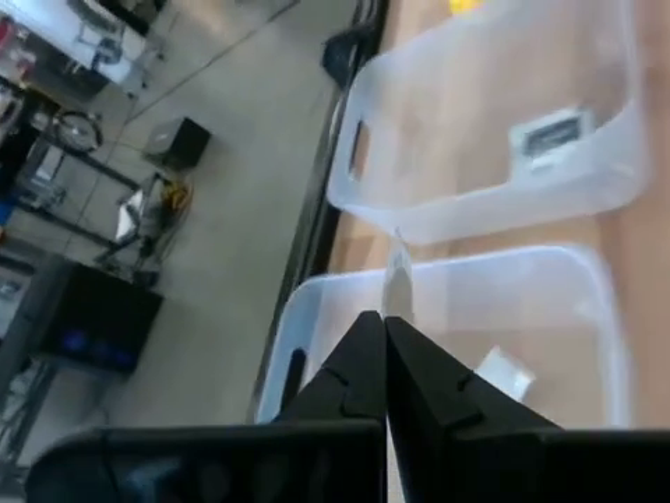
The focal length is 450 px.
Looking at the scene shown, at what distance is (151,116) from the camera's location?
3.647m

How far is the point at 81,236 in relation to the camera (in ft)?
9.382

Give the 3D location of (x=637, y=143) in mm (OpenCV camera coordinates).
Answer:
(174, -62, 255)

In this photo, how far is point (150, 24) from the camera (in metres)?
4.023

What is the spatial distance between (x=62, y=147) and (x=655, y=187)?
10.067 feet

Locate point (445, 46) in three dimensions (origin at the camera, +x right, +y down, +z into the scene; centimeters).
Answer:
(8.4, -15.4, 34.0)

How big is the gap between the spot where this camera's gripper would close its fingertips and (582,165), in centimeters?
18.8

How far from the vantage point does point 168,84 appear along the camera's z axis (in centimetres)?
383.0

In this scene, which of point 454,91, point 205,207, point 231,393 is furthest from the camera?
point 205,207

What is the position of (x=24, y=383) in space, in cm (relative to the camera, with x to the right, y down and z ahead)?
(-177.6, 75.5, 260.4)

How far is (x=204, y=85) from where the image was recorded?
333.9 cm

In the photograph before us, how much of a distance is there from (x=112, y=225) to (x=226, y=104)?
3.449ft

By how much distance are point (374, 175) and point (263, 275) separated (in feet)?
4.844

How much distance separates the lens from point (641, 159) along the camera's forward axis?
10.06 inches

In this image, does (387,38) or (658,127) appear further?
(387,38)

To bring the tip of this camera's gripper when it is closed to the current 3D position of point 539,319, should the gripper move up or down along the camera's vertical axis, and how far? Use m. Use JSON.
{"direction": "down", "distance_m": 0.021}

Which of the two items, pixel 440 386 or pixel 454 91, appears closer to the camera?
pixel 440 386

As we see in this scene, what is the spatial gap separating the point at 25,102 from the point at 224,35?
1.523 meters

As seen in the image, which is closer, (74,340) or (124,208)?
(74,340)

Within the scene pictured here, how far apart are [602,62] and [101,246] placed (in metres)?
2.964

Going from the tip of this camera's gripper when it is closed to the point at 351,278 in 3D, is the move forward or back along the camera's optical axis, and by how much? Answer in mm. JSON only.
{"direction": "forward", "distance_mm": 181}

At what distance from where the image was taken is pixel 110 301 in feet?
7.291

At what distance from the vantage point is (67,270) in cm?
214.7

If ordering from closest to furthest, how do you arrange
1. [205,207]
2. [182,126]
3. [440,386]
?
[440,386] < [205,207] < [182,126]

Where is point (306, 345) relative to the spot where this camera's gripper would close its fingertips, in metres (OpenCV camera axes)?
(-0.033, 0.047, 0.213)

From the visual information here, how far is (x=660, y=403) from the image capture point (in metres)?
0.212

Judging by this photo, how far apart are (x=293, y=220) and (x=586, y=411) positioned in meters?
1.694
